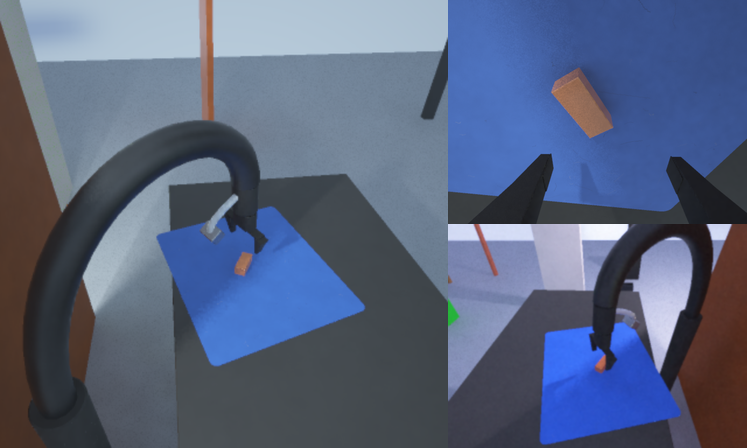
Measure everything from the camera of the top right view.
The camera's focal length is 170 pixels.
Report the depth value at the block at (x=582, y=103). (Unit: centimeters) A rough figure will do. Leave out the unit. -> 13
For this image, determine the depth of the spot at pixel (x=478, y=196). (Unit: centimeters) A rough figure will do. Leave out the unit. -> 24
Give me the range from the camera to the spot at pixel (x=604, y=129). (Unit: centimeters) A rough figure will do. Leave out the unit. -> 15
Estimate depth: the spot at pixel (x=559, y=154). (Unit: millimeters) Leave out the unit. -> 194
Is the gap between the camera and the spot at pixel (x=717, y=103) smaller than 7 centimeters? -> No
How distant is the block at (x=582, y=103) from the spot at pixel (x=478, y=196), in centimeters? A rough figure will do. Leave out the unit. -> 23
